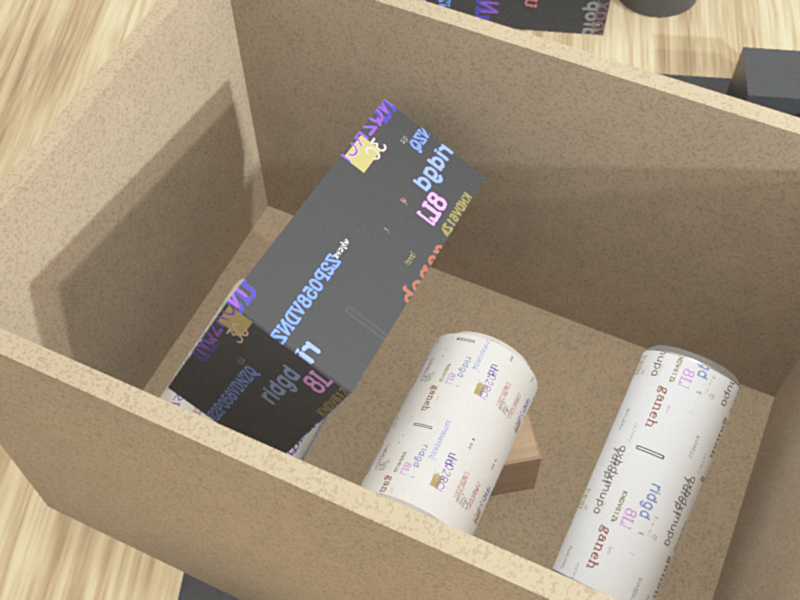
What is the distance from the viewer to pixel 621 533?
513 mm

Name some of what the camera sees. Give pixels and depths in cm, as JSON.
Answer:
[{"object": "box", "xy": [330, 285], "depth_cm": 47.7}, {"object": "jar", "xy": [455, 429], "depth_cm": 52.0}]

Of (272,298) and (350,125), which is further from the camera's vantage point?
(350,125)

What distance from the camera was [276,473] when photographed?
38.9cm

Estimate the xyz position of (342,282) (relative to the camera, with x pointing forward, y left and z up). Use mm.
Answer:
(481, 27, 8)

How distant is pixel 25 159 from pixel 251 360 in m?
0.138

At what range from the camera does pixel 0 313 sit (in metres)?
0.485

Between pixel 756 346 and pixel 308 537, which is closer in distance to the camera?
pixel 308 537

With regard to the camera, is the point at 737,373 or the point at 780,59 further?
the point at 780,59

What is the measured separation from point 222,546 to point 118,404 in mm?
131

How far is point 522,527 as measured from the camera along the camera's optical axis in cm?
60.3

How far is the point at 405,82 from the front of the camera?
0.568 m

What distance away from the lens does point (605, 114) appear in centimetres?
52.2

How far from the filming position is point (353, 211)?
19.80 inches

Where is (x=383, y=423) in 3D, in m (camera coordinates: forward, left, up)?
(0.640, 0.010, -0.076)

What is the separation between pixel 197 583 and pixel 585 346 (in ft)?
0.917

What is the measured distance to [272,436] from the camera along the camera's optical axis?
0.512 metres

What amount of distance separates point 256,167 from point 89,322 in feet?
0.586
